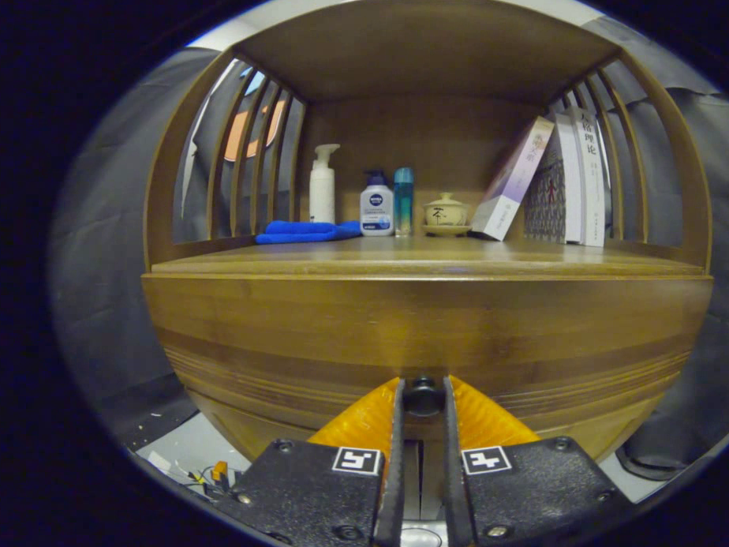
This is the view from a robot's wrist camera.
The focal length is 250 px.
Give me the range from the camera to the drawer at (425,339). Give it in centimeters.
roughly 13.9 centimeters
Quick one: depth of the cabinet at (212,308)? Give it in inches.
roughly 6.7 inches
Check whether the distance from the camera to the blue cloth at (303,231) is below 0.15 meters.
nope
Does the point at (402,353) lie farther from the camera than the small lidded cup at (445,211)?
nope
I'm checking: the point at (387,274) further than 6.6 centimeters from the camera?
yep
